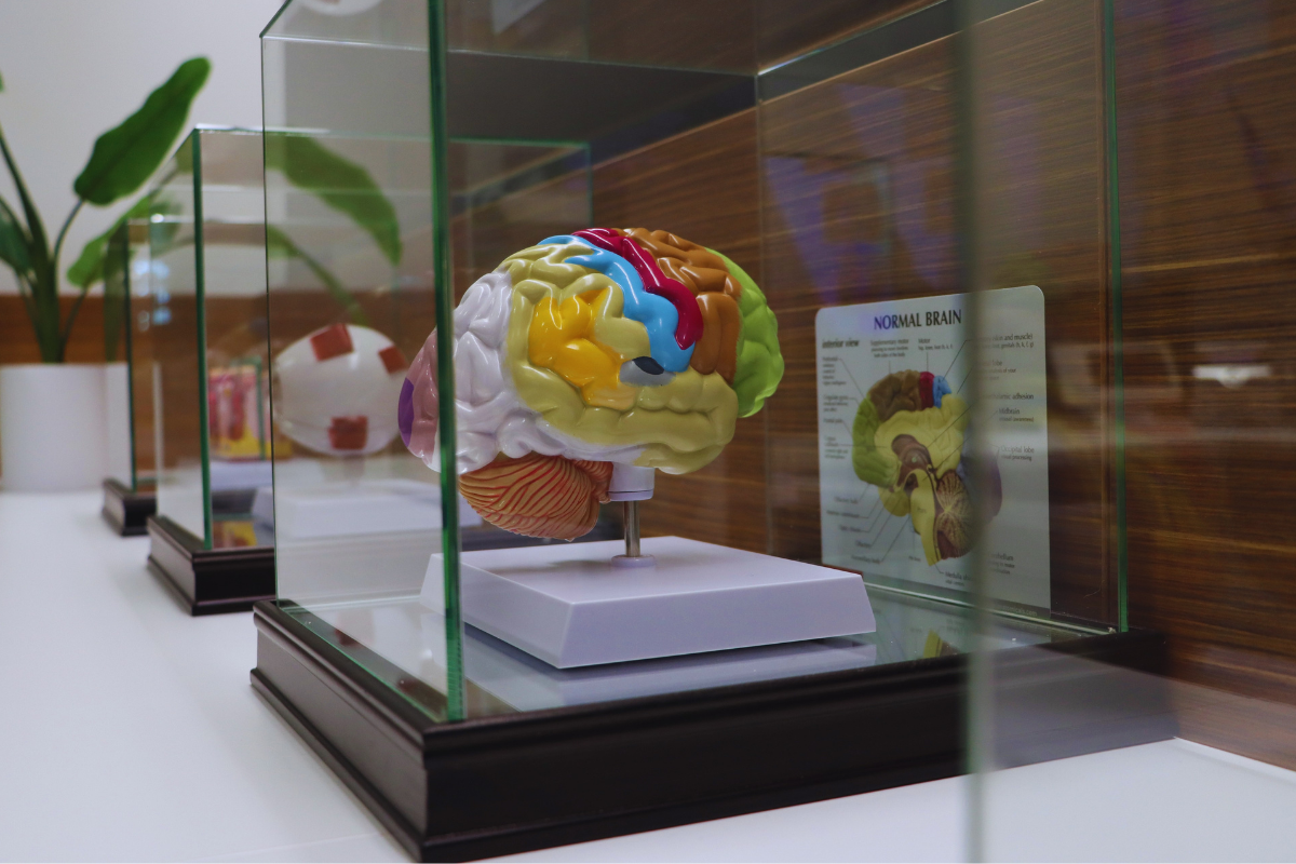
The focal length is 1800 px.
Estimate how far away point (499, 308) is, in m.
0.93
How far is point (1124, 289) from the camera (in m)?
0.96
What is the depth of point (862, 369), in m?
1.11
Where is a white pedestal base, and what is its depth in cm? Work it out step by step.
Pixel: (648, 599)
Endpoints: (422, 596), (869, 608)
Span in pixels = √((869 − 422)² + (608 − 596)²) = 447 px
Actual span ≈ 23.2 cm
Depth = focal length × actual span / span in pixels = 1800 × 23.2 / 447 = 93.4 cm
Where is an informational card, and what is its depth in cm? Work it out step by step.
Pixel: (934, 437)
Endpoints: (919, 300), (955, 591)
Span in pixels = √((955 − 919)² + (591 − 300)²) = 293 px
Actual span ≈ 17.1 cm
Depth = focal length × actual span / span in pixels = 1800 × 17.1 / 293 = 105.1 cm
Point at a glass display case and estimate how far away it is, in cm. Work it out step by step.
Pixel: (210, 372)
Endpoints: (206, 131), (214, 609)
Span in pixels = √((214 − 206)² + (609 − 131)²) = 478 px
Actual span ≈ 38.3 cm
Depth = focal length × actual span / span in pixels = 1800 × 38.3 / 478 = 144.2 cm
